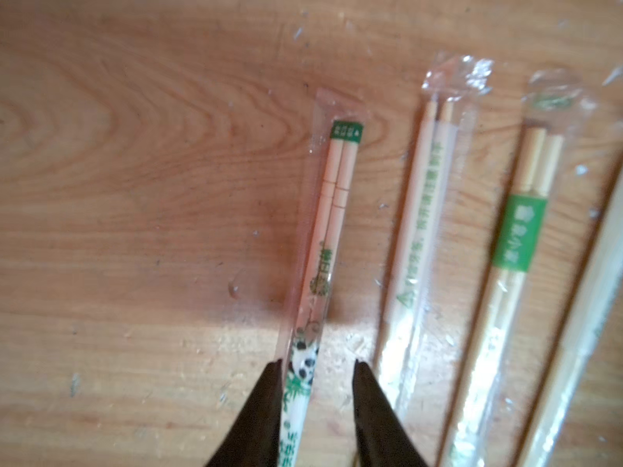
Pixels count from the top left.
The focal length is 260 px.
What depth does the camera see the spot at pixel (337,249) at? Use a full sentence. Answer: The z-distance from the camera to the spot at pixel (337,249) is 10.5 cm.
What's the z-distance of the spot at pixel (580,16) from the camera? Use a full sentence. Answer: The spot at pixel (580,16) appears at a camera distance of 8.7 cm.
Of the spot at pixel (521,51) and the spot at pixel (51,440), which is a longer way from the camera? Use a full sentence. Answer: As for the spot at pixel (521,51) and the spot at pixel (51,440), the farther away is the spot at pixel (51,440).
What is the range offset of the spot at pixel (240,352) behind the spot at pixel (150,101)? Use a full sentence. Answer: Depth-wise, the spot at pixel (240,352) exceeds the spot at pixel (150,101) by 2.1 cm.
